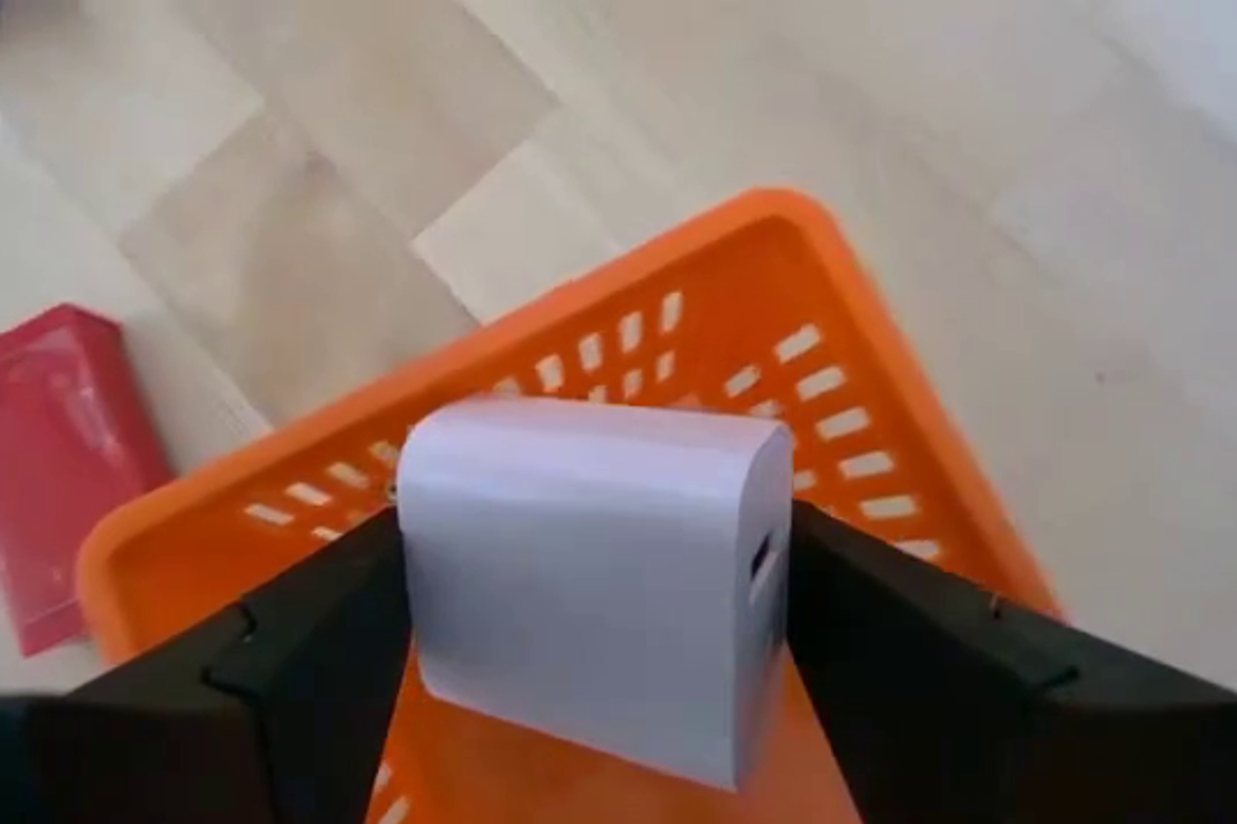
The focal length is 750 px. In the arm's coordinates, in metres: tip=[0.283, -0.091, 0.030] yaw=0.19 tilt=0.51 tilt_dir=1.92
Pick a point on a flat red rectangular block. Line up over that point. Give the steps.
Flat red rectangular block: pixel (40, 465)
Where the gripper would land: (605, 539)
Offset right in the image ≈ -0.110 m
Offset up in the image ≈ 0.013 m
Image right, in the arm's axes = (cos(yaw), sin(yaw)) = (cos(0.19), sin(0.19)) = (0.982, 0.189)
Image up, in the arm's axes = (-sin(yaw), cos(yaw)) = (-0.189, 0.982)
Move = offset right * image right + offset up * image up = -0.110 * (0.982, 0.189) + 0.013 * (-0.189, 0.982) = (-0.110, -0.008) m
Target = tip + move = (0.283, -0.091) + (-0.110, -0.008) = (0.173, -0.099) m
Length of the move = sqrt((-0.110)^2 + (-0.008)^2) = 0.110 m
Lined up before the move (within 0.02 m)? 0.110 >= 0.02, so no
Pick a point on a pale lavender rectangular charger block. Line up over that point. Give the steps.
Pale lavender rectangular charger block: pixel (594, 580)
Where the gripper would land: (605, 539)
Offset right in the image ≈ -0.002 m
Offset up in the image ≈ -0.005 m
Image right, in the arm's axes = (cos(yaw), sin(yaw)) = (cos(0.19), sin(0.19)) = (0.982, 0.189)
Image up, in the arm's axes = (-sin(yaw), cos(yaw)) = (-0.189, 0.982)
Move = offset right * image right + offset up * image up = -0.002 * (0.982, 0.189) + (-0.005) * (-0.189, 0.982) = (-0.001, -0.005) m
Target = tip + move = (0.283, -0.091) + (-0.001, -0.005) = (0.282, -0.096) m
Length of the move = sqrt((-0.001)^2 + (-0.005)^2) = 0.005 m
Lined up before the move (within 0.02 m)? 0.005 < 0.02, so yes
